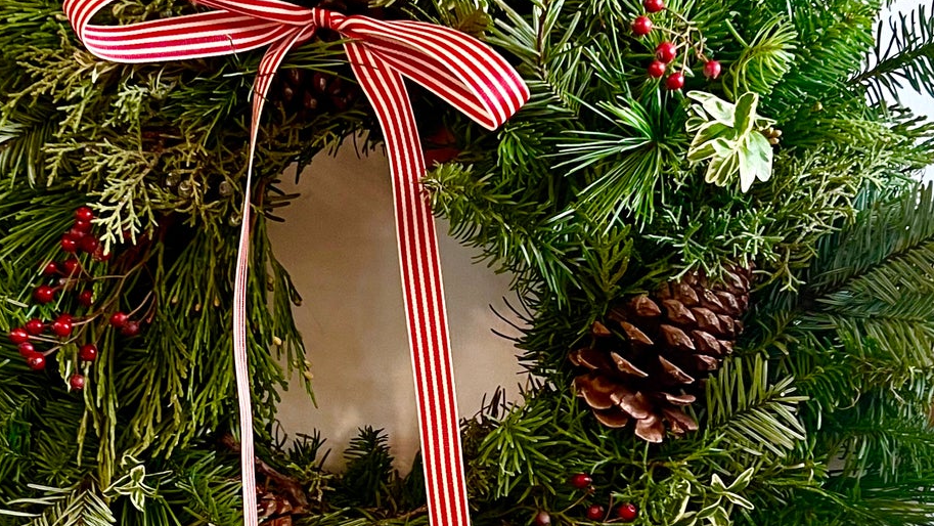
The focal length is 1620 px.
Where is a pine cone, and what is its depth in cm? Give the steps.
Pixel: (663, 351)
Edge pixels: (597, 413), (751, 266)
Apparent size = sqrt((751 - 597)**2 + (413 - 266)**2) = 213 px
True size ~ 9.0 cm
Depth = focal length * true size / apparent size = 1620 * 9.0 / 213 = 68.5 cm
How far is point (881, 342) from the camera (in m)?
0.66
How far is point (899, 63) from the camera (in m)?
0.76
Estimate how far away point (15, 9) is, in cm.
67.9
